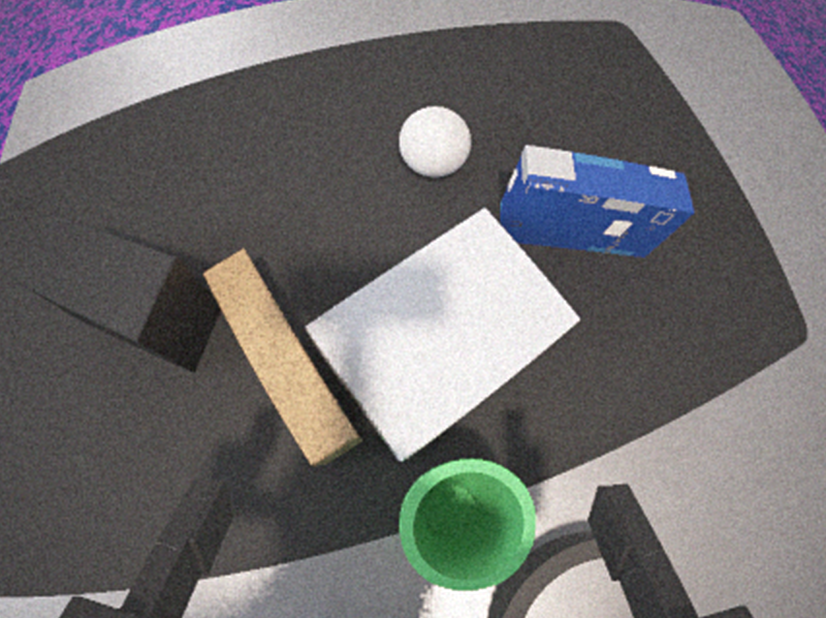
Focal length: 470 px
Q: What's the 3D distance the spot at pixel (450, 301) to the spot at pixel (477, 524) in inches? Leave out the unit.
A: 4.1
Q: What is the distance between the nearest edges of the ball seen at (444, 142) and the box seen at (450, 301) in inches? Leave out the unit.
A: 1.3
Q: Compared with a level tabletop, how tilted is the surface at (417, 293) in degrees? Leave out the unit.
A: 0
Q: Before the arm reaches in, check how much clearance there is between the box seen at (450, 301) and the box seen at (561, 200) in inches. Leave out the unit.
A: 0.4
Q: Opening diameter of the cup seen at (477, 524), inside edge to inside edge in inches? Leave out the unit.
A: 1.6
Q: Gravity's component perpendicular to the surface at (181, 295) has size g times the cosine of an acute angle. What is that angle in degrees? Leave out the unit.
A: 90
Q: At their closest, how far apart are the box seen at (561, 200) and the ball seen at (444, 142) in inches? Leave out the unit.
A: 1.1
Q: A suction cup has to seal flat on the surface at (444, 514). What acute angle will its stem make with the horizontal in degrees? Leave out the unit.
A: 90
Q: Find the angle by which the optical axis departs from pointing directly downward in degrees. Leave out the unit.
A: 19
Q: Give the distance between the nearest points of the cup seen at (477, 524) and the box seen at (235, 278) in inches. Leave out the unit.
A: 1.1
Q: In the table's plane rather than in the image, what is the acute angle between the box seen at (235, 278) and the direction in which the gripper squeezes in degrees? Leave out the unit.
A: 55
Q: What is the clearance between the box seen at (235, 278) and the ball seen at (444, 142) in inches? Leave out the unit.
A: 3.9
